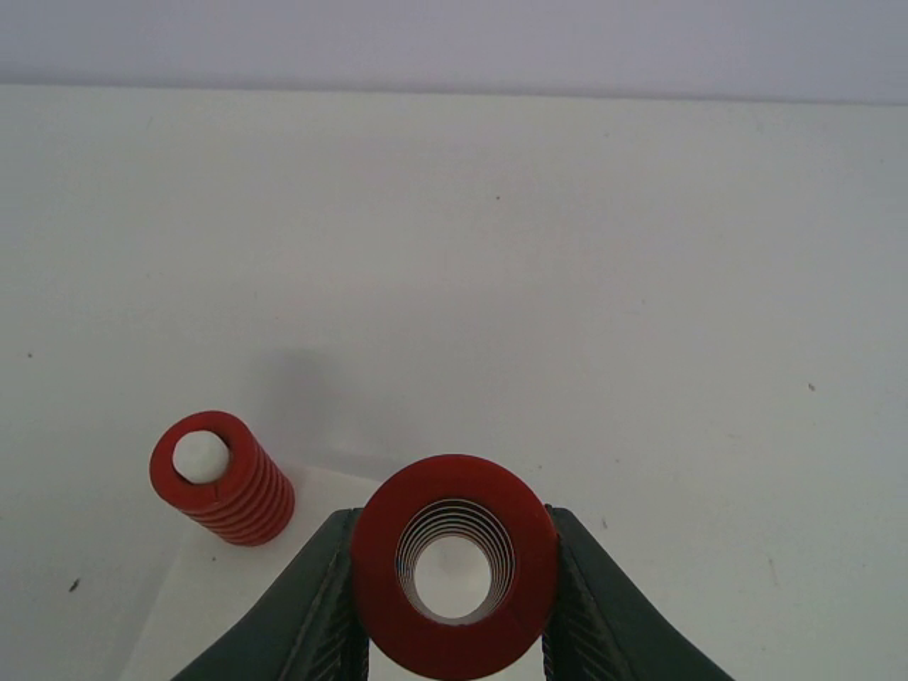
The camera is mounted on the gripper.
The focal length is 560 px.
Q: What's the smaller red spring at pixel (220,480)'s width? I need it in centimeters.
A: 3.0
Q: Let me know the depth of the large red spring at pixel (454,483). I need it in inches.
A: 3.5
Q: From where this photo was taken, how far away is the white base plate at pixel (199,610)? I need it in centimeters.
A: 18.9
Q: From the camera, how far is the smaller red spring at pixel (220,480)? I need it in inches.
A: 6.2
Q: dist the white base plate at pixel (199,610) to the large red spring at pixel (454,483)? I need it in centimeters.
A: 15.0
